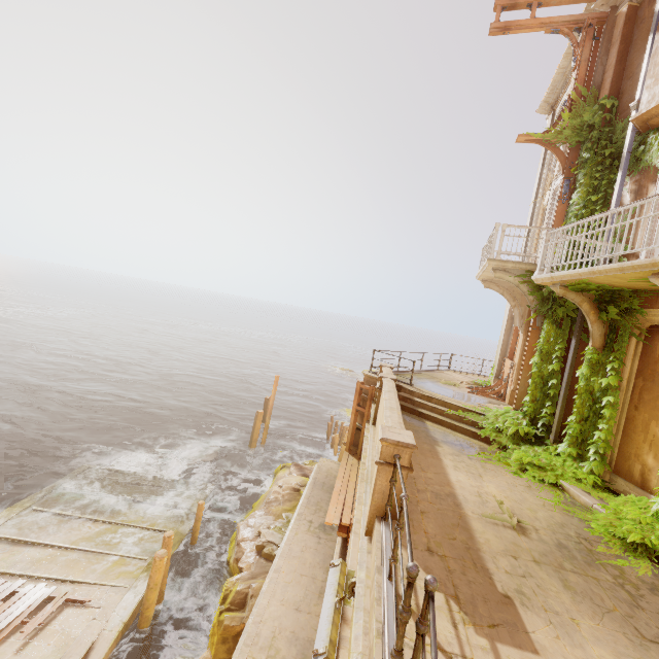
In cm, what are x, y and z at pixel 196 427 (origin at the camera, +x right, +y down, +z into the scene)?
(-1075, 793, 2656)

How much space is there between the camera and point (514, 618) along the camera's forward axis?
11.6 feet

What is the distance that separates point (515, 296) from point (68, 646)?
1724cm

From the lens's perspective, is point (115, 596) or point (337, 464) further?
point (337, 464)

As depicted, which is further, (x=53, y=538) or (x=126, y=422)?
(x=126, y=422)

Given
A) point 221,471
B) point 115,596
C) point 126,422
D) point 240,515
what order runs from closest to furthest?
point 115,596
point 240,515
point 221,471
point 126,422

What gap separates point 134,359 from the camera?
145 feet

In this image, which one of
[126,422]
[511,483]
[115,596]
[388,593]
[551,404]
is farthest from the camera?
[126,422]

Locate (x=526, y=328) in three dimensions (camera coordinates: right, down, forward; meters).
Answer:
(7.30, -0.02, 12.20)

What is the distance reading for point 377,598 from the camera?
11.4 feet

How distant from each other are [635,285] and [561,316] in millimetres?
2549

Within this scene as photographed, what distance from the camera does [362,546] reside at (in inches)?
187

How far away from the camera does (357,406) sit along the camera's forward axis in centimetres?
1352

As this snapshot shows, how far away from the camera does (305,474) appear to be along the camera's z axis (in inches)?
718

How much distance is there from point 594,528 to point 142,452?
2168 centimetres

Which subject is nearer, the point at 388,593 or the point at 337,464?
the point at 388,593

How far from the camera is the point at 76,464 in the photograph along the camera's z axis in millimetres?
18859

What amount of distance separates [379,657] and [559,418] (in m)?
7.87

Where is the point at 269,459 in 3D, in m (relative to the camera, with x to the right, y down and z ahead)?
(-4.28, 9.27, 23.44)

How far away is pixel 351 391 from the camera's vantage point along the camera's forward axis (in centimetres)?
4797

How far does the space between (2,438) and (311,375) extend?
3825 cm

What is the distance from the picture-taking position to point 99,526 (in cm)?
1341

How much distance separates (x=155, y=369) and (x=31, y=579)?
33654 millimetres
